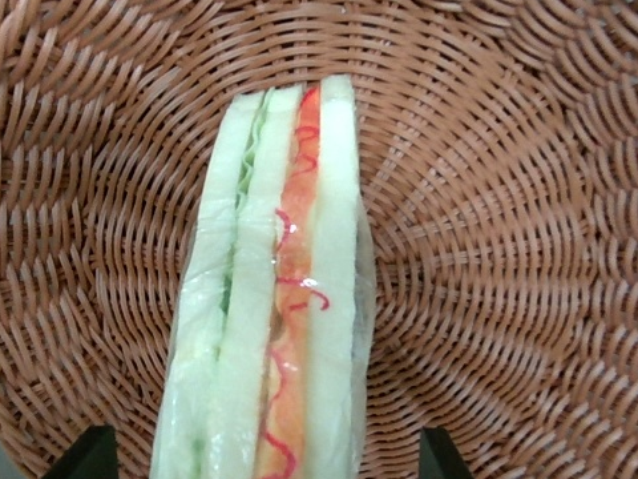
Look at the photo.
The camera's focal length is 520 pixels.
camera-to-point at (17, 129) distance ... 190 millimetres
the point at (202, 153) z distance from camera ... 214 millimetres
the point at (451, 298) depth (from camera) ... 217 millimetres
